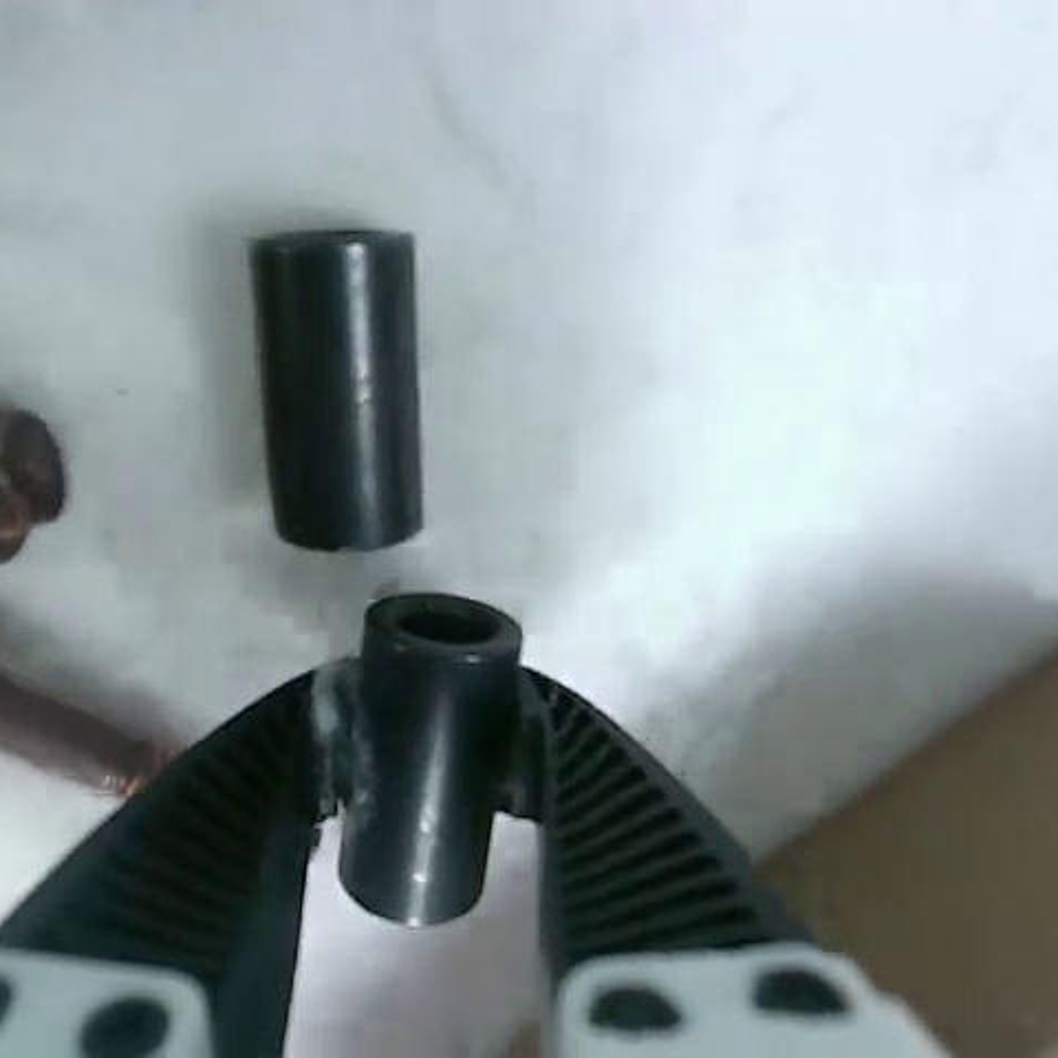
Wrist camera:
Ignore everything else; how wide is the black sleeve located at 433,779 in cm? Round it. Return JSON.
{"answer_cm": 2}
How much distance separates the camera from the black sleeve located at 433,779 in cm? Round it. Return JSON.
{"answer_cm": 11}
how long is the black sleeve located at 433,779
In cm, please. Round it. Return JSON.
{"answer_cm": 4}
